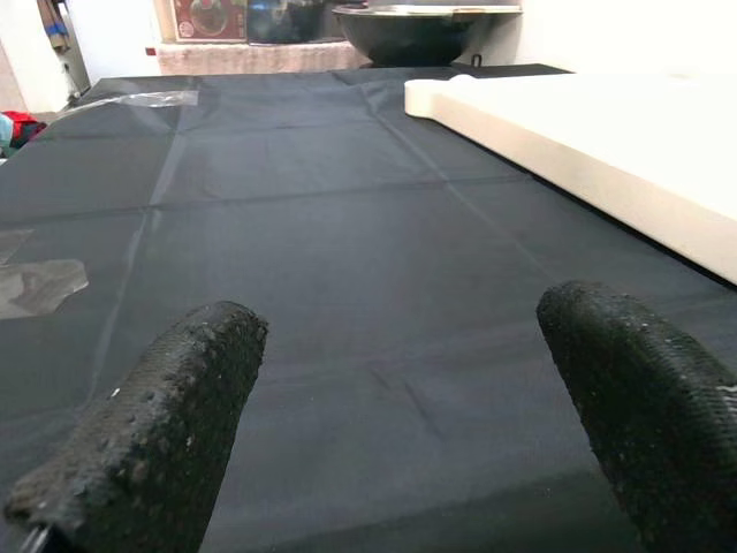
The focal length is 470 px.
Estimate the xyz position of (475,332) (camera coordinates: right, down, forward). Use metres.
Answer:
(0.049, 0.032, 0.225)

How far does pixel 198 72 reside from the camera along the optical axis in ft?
3.827

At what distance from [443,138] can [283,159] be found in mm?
181

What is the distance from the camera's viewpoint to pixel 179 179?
0.387m

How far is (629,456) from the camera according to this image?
0.073m

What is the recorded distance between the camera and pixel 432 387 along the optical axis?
0.637 feet

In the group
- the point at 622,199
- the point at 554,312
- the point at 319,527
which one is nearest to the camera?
the point at 554,312

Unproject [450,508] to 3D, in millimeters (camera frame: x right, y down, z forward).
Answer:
(25, 80, 152)

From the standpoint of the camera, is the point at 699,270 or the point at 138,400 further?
the point at 699,270

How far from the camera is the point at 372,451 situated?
168 mm

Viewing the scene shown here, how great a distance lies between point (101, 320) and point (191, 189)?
16.5 centimetres

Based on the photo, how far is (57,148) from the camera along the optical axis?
0.448 m

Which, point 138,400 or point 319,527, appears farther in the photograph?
point 319,527

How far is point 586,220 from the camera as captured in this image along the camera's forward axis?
1.095 ft

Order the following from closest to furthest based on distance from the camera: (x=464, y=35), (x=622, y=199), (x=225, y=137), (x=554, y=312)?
1. (x=554, y=312)
2. (x=622, y=199)
3. (x=225, y=137)
4. (x=464, y=35)

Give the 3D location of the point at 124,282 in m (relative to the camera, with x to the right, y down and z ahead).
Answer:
(-0.139, 0.009, 0.258)

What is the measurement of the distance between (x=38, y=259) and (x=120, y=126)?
0.293m

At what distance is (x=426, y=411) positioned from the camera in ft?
0.603

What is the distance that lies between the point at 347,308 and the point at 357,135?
11.90 inches

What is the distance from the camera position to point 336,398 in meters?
0.187

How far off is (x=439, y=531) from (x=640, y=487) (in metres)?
0.092

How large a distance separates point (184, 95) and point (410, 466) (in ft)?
2.006

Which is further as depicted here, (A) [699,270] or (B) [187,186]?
(B) [187,186]
